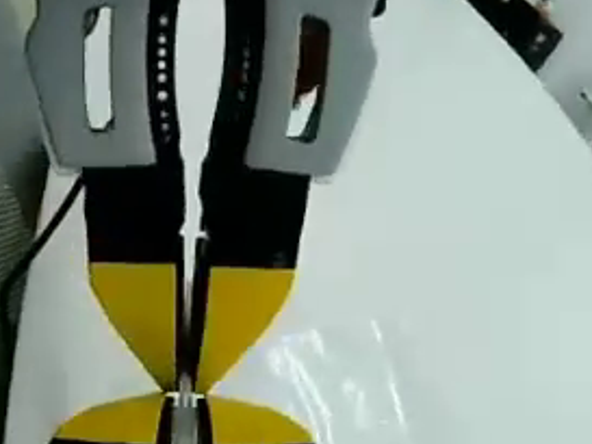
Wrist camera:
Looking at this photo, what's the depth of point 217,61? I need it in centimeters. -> Its depth is about 36.2 cm.
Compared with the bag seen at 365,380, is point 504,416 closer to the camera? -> No.
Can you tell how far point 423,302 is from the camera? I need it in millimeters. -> Maybe 321 mm.
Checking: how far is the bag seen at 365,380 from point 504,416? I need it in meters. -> Best guess: 0.142 m.
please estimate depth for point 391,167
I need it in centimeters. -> Around 40.2 cm.
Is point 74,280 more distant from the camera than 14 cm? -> Yes.
